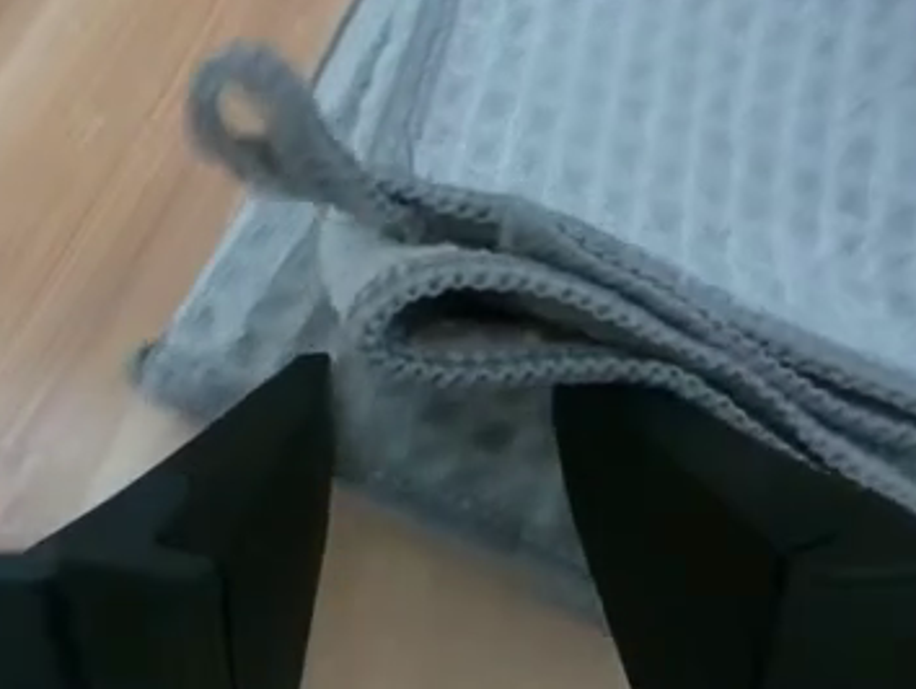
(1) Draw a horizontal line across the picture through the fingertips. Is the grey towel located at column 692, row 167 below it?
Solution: No.
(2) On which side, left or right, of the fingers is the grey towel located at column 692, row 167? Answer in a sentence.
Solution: Relative to the end effector, the grey towel located at column 692, row 167 falls on the right.
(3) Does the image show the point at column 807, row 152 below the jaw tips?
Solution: No.
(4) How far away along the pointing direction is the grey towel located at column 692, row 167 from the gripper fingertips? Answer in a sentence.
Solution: Along the tool axis, the grey towel located at column 692, row 167 sits beyond the tool tip by 36 millimetres.
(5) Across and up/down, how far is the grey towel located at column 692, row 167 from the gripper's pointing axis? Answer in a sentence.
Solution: It's 43 millimetres right and 20 millimetres up in the gripper's frame.
